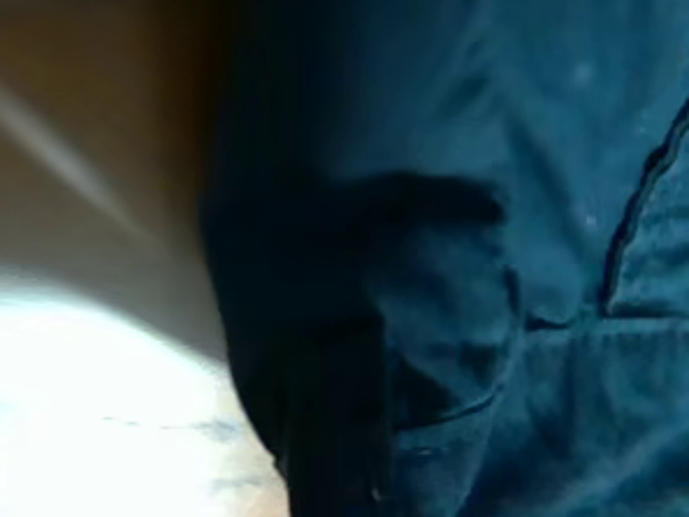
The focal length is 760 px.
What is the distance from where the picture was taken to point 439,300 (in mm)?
103

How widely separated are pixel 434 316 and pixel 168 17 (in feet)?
0.17

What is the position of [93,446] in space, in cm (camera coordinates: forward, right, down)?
(10.1, -3.4, 2.6)

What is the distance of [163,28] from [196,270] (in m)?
0.03

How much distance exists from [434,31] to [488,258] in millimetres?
36

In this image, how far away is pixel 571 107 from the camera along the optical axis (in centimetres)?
9.7

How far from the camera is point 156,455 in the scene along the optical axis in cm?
10.8

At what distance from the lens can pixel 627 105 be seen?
0.10 m

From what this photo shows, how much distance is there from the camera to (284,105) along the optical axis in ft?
0.26

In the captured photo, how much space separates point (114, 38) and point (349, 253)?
0.119 feet

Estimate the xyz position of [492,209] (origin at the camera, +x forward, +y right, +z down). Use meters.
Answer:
(0.101, 0.020, -0.006)

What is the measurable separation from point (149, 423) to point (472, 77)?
2.44 inches

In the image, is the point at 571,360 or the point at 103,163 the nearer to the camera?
the point at 103,163

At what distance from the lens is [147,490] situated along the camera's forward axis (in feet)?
0.37

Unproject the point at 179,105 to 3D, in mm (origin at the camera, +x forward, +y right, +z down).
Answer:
(77, -16, -15)

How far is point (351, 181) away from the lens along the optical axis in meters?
0.09

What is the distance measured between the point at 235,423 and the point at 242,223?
0.123ft

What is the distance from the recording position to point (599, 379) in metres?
0.14

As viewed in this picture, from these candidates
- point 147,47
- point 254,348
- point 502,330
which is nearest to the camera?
point 147,47

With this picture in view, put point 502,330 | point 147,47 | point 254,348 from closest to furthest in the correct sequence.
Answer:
point 147,47
point 254,348
point 502,330

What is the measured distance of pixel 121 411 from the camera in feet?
0.33

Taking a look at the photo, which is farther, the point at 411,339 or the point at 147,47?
the point at 411,339
